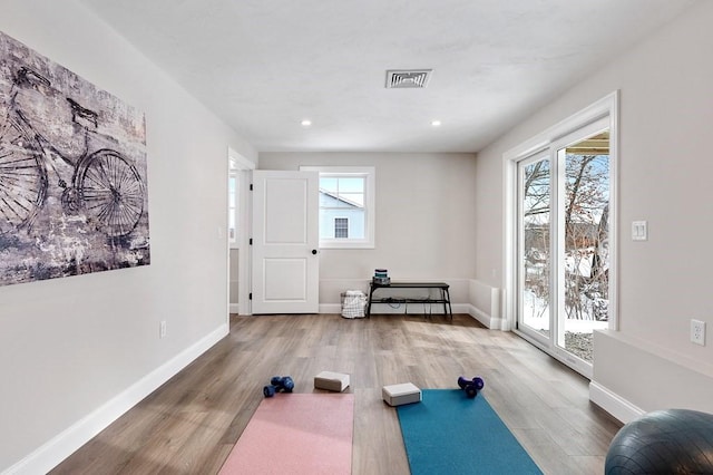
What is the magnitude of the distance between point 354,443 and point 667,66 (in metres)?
2.79

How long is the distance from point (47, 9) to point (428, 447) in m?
2.93

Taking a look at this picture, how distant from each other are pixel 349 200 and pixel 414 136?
1.47 metres

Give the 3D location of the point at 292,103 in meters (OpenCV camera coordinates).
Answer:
(-0.61, -1.28, 3.46)

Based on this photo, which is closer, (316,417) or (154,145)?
(316,417)

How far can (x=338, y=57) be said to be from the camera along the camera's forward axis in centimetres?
257

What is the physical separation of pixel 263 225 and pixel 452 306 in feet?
9.99

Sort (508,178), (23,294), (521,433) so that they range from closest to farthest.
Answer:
(23,294) < (521,433) < (508,178)

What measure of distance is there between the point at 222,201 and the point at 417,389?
2.84 metres

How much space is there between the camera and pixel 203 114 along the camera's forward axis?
3555 millimetres

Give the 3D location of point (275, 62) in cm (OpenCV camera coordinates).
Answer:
(-59, -127, 265)

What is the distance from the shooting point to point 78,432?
1943 millimetres

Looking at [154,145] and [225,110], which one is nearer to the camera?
[154,145]

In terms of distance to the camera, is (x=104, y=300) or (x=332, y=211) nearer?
(x=104, y=300)

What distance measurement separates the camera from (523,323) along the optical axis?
14.1 feet

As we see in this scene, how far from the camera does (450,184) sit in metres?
5.57

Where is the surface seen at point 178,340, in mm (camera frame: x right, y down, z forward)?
(-1508, 875, 3094)

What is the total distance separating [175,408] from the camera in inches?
94.7

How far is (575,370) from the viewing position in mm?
3119

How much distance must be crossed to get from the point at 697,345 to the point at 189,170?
3743 millimetres

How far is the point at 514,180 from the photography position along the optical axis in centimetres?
446

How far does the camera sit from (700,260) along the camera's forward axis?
191 centimetres

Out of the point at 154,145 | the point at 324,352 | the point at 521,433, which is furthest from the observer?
the point at 324,352
